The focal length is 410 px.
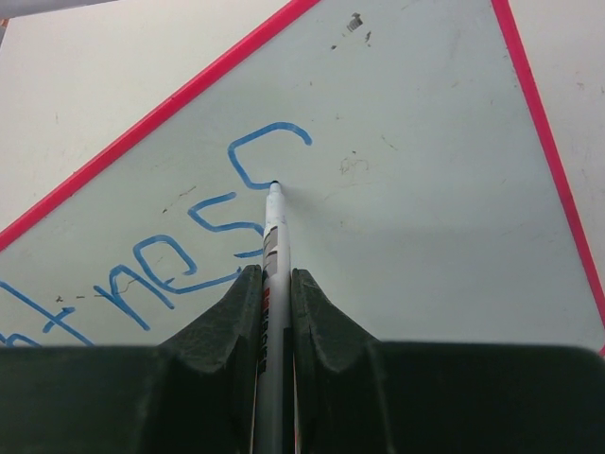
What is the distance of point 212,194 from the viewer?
18.6 centimetres

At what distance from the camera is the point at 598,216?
0.32 m

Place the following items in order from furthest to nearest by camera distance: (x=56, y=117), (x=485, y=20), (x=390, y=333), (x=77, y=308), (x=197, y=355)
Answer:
(x=56, y=117)
(x=390, y=333)
(x=77, y=308)
(x=485, y=20)
(x=197, y=355)

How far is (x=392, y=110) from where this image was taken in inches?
7.16

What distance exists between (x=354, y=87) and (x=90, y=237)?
0.449 feet

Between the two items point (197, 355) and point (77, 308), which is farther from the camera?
point (77, 308)

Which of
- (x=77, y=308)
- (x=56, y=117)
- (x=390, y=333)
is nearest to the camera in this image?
(x=77, y=308)

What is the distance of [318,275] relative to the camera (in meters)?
0.22

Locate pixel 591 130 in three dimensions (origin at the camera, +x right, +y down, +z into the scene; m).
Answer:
(0.235, -0.079, 0.341)

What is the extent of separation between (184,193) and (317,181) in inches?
2.40

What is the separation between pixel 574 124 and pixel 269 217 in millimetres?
311

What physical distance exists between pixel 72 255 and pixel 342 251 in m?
0.13

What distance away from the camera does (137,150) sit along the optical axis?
0.17 metres

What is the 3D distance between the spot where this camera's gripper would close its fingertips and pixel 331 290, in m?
0.08

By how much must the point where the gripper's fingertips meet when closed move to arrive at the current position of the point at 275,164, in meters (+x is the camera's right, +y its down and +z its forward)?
(-0.003, -0.046, 0.036)

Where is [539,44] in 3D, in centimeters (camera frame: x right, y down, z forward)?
(21.1, -16.2, 37.2)

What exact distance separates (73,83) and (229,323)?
0.64 metres

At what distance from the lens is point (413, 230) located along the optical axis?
21.3cm

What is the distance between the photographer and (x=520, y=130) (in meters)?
0.20

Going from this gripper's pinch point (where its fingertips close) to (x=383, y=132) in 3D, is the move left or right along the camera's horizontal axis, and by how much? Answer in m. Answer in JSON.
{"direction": "right", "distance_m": 0.046}

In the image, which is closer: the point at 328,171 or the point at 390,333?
the point at 328,171

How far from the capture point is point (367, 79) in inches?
6.84

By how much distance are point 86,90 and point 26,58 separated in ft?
0.59

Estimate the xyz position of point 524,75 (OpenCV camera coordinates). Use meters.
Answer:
(0.097, -0.067, 0.183)

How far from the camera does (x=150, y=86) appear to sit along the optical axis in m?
0.53

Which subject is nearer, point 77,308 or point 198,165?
point 198,165

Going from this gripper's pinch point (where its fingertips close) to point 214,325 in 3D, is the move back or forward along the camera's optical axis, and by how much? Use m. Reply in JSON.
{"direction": "back", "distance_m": 0.061}
